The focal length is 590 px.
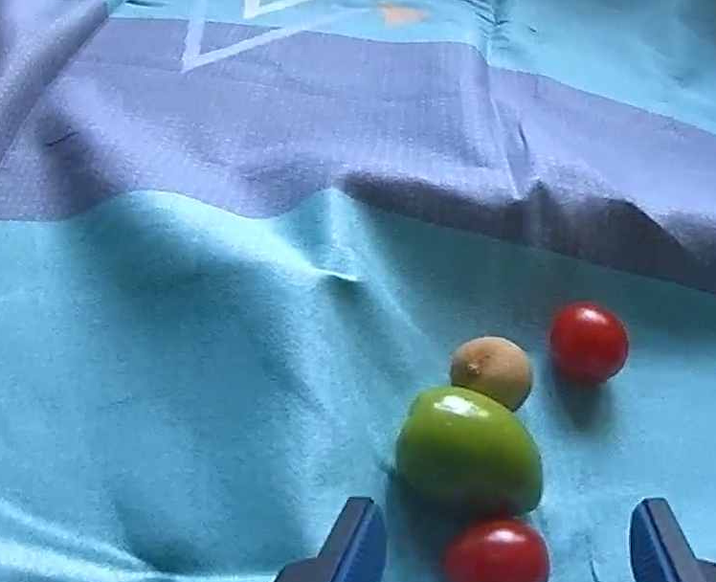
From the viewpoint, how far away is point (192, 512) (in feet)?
0.474

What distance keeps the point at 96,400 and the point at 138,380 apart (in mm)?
17

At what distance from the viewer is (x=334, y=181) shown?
0.202 m

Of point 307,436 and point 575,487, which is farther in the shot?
point 575,487

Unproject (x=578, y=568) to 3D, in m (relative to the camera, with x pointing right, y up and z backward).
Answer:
(0.063, -0.082, -0.151)

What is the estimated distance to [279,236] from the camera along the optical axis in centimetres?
19.2

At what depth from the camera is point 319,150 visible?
0.235 metres

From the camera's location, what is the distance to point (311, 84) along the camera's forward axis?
11.15 inches

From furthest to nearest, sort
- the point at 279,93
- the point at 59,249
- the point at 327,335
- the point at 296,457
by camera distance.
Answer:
the point at 279,93, the point at 59,249, the point at 327,335, the point at 296,457

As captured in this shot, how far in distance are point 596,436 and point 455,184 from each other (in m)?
0.102

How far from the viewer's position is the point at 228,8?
1.071ft

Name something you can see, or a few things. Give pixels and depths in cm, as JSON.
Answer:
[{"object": "cloth", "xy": [85, 456], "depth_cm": 16.2}, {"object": "tan fruit", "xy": [492, 371], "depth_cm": 17.1}, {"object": "green fruit", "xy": [470, 448], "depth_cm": 14.7}]

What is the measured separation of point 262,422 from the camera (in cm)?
14.9

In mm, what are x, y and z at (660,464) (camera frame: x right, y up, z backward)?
(102, -59, -175)

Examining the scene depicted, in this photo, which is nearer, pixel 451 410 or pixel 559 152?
pixel 451 410

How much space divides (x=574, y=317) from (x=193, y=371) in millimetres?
124

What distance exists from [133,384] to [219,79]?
0.557ft

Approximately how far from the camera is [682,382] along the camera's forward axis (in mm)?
197
